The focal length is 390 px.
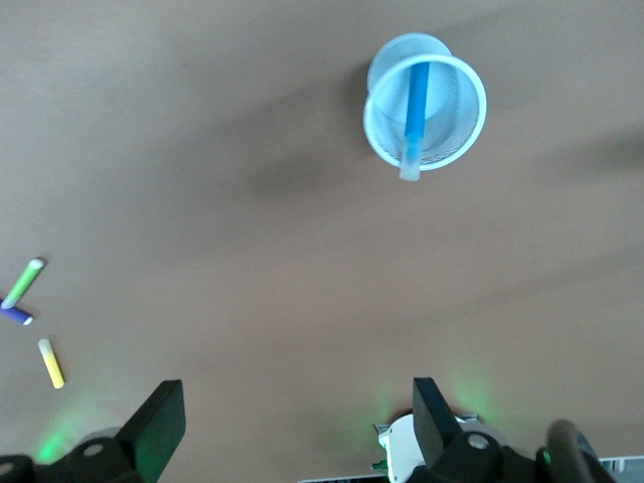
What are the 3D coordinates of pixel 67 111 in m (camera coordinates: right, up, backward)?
(-0.277, 0.143, -0.417)

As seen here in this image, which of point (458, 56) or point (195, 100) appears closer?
point (458, 56)

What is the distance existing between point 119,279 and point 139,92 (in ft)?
0.942

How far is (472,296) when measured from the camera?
20.56 inches

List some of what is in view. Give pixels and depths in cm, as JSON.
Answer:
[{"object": "blue marker", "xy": [415, 114], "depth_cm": 32.1}]

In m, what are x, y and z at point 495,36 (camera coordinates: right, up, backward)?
(0.151, 0.182, -0.340)

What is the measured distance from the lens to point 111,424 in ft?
2.727

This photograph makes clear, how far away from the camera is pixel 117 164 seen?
45.1cm

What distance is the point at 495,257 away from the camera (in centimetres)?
48.2

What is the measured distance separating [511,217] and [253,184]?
301 millimetres

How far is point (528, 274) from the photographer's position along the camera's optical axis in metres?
0.492

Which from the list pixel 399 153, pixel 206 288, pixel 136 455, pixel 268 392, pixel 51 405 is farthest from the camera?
pixel 51 405

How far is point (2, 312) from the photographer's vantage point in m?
0.627

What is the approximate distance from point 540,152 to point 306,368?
0.468 m

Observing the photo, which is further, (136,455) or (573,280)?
(573,280)

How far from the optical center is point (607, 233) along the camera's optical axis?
448mm

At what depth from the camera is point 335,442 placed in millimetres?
789

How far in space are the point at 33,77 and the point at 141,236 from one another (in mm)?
207
